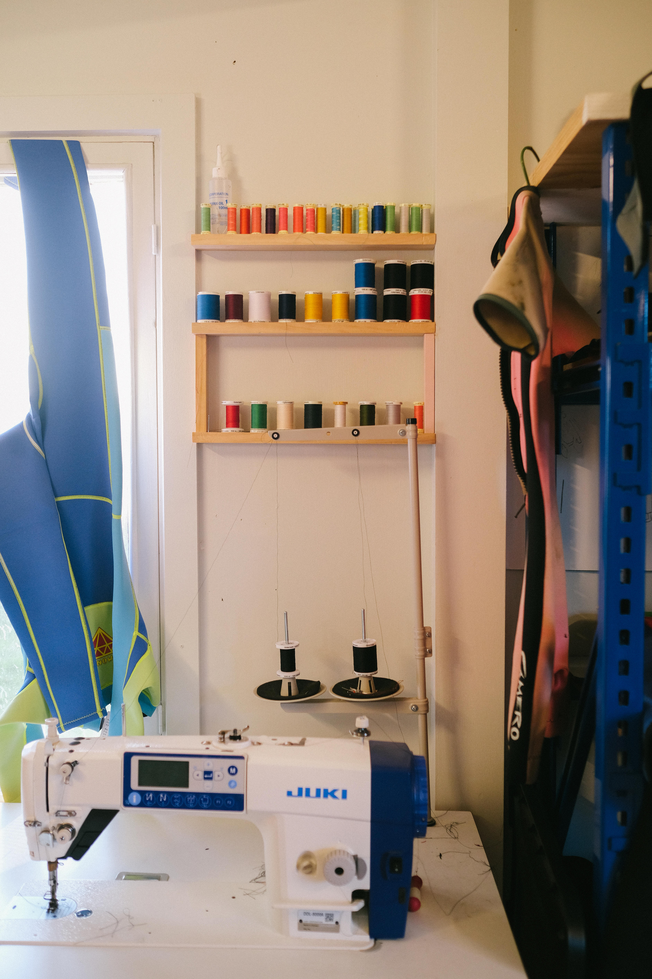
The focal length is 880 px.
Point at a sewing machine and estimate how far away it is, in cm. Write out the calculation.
Location: (265, 785)
Endpoints: (22, 770), (423, 835)
Apparent span = √((423 − 22)² + (835 − 770)²) = 406 px
Real span ≈ 56.5 cm
Distance from the camera = focal length × real span ÷ apparent span = 880 × 56.5 ÷ 406 = 122.5 cm
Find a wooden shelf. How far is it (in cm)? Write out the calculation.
Location: (312, 243)
Endpoints: (191, 243), (433, 243)
Apparent span = 433 − 191 = 242 px
Real span ≈ 43.7 cm
Distance from the camera = focal length × real span ÷ apparent span = 880 × 43.7 ÷ 242 = 158.9 cm
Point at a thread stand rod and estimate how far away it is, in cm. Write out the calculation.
Location: (418, 598)
Endpoints: (410, 425), (430, 821)
Apparent span = √((430 − 410)² + (821 − 425)²) = 397 px
Real span ≈ 67.0 cm
Distance from the camera = focal length × real span ÷ apparent span = 880 × 67.0 ÷ 397 = 148.5 cm
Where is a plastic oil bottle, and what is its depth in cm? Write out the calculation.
Location: (219, 197)
Endpoints: (218, 234), (220, 146)
Apparent span = √((220 − 218)² + (234 − 146)²) = 88 px
Real span ≈ 16.0 cm
Distance from the camera = focal length × real span ÷ apparent span = 880 × 16.0 ÷ 88 = 160.0 cm
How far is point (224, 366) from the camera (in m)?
1.660
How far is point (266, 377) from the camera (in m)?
1.657
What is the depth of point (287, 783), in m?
1.215
